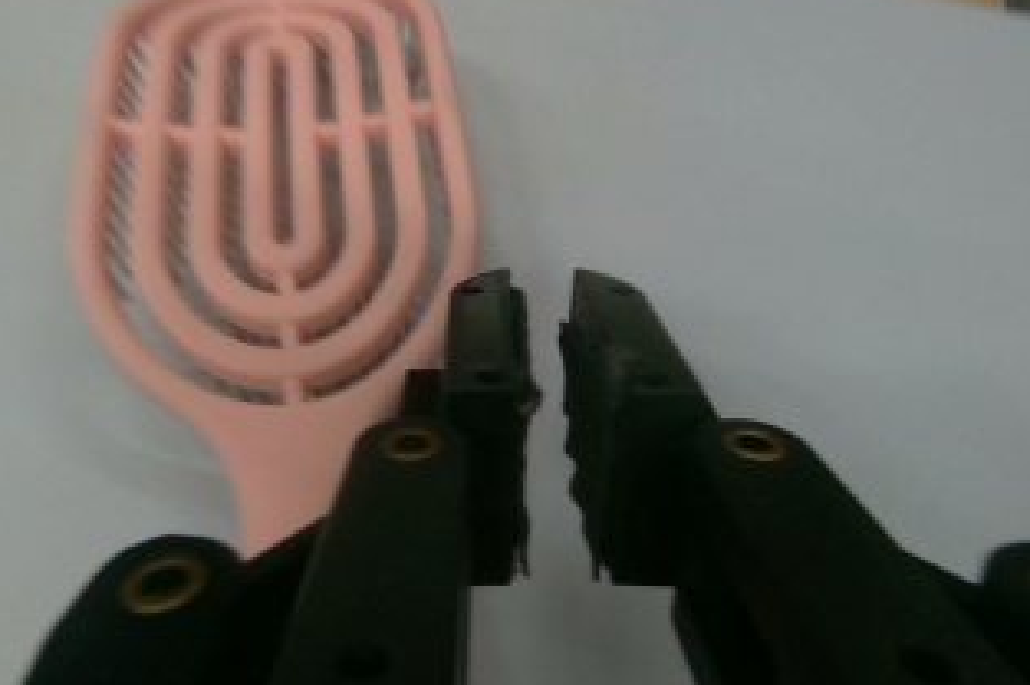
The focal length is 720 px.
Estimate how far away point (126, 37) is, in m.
0.149
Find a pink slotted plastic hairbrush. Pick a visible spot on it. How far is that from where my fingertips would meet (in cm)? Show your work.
Where the fingertips would meet: at (526, 337), depth ~ 11.2 cm
Pink slotted plastic hairbrush: at (274, 242), depth ~ 13.2 cm
Forward = object depth - fingertip depth = 13.2 - 11.2 = 2.0 cm
Right of the fingertips ~ -4.5 cm
Down from the fingertips ~ -1.6 cm
Distance = sqrt(forward**2 + right**2 + down**2) = sqrt(2.0**2 + (-4.5)**2 + (-1.6)**2) = 5.2 cm
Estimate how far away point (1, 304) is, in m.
0.156
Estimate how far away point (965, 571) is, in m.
0.136
